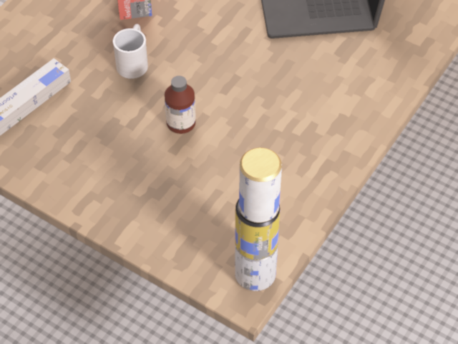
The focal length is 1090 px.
[INFO] distance between the can seen at (260,184) and the bottle seen at (179,106): 0.5 m
[INFO] range to the can seen at (260,184): 1.7 m
[INFO] distance pixel (64,78) to pixel (325,26): 0.6 m
[INFO] the mug seen at (130,52) ↔ pixel (28,104) distance: 0.2 m
[INFO] distance pixel (276,27) to pixel (207,312): 0.7 m
[INFO] pixel (64,78) z-depth: 2.2 m
[INFO] proximity winner pixel (207,312) vs pixel (325,26): pixel (207,312)
